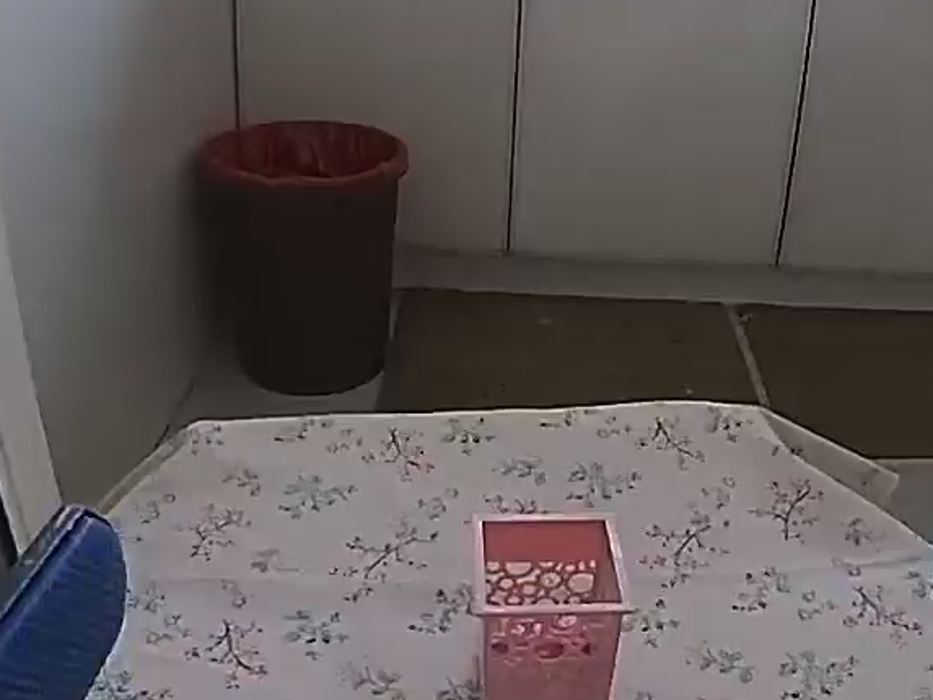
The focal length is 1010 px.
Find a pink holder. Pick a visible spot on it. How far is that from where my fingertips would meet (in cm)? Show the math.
Where the fingertips would meet: at (536, 501), depth ≈ 13.1 cm
Pink holder: at (541, 668), depth ≈ 48.1 cm
Ahead = object depth - fingertip depth = 48.1 - 13.1 = 35.0 cm
Right of the fingertips ≈ 0.2 cm
Down from the fingertips ≈ 18.4 cm
Total distance = sqrt(ahead^2 + right^2 + down^2) = sqrt(35.0^2 + 0.2^2 + 18.4^2) = 39.5 cm
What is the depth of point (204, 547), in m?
0.62
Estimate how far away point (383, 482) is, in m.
0.70
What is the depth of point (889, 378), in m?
1.37
